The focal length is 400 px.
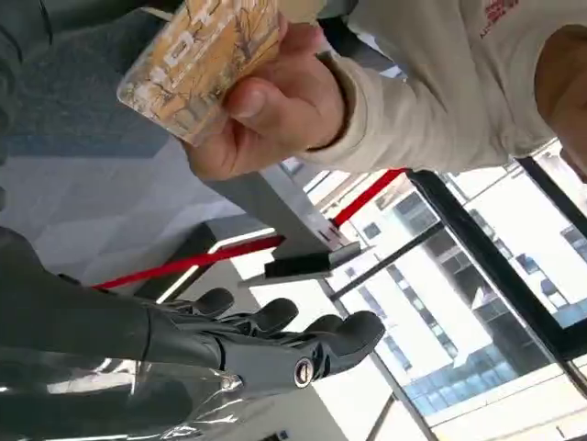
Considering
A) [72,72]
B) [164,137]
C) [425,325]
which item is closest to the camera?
[72,72]

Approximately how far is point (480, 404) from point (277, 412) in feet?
5.811

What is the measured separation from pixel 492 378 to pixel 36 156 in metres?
3.714

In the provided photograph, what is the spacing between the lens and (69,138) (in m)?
1.562

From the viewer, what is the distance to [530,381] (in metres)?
3.341

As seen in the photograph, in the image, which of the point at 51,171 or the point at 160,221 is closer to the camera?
the point at 51,171

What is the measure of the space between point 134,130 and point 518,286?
115.13 inches

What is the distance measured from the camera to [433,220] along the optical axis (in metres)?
3.619

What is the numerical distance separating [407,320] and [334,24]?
330.9 centimetres

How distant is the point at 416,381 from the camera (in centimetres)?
373.4

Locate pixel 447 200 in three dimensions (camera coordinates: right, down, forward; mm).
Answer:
(1262, -163, 3335)

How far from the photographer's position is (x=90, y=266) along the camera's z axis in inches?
106.28

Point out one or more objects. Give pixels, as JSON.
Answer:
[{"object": "patterned card", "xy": [200, 57]}]

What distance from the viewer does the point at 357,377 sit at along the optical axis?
3.621 metres

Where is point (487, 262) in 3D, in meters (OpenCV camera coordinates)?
(1.522, 0.329, 3.187)

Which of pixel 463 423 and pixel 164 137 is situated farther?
pixel 463 423

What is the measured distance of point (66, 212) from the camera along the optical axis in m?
1.991

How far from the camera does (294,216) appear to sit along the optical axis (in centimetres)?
124.6
